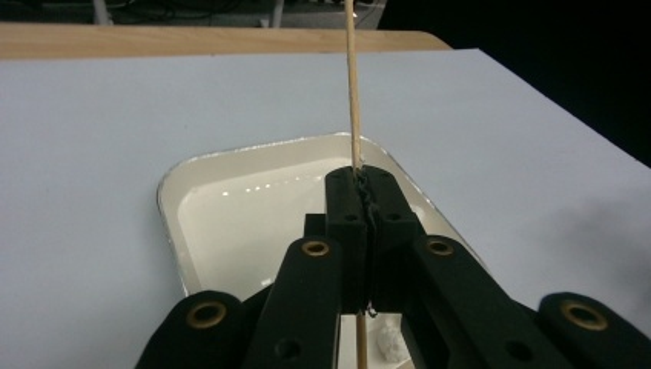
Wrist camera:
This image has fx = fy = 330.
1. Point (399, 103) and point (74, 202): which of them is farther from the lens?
Point (399, 103).
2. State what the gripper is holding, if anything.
The gripper is holding a thin wooden stick.
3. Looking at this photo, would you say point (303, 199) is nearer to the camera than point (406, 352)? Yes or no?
No.
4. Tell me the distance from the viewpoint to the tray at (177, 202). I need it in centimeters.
18.3 cm.
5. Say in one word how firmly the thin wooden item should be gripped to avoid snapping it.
Gently
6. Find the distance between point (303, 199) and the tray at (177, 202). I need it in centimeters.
7.3 cm.
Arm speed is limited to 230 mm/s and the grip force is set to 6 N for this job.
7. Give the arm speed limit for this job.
The arm speed limit is 230 mm/s.
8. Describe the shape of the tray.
The tray is a rectangle with rounded corners and a raised rim.
